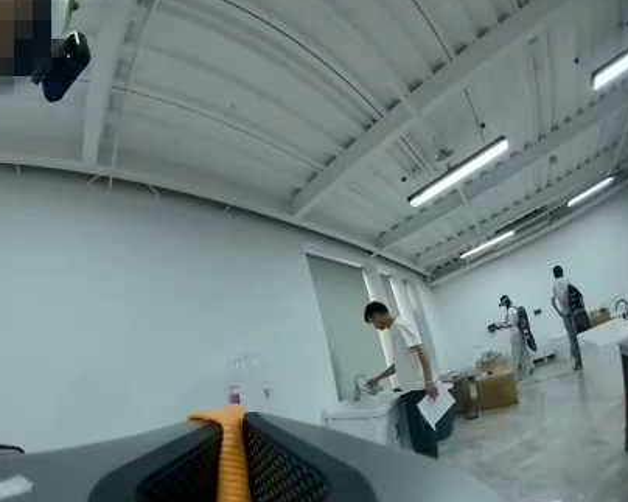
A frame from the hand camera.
Q1. I wonder if the standing person located at <403, 373> is further away from the camera than pixel <195, 407>. (Y/N)
A1. Y

Q2. Report the depth value at pixel <89, 181>.
A2. 4 ft

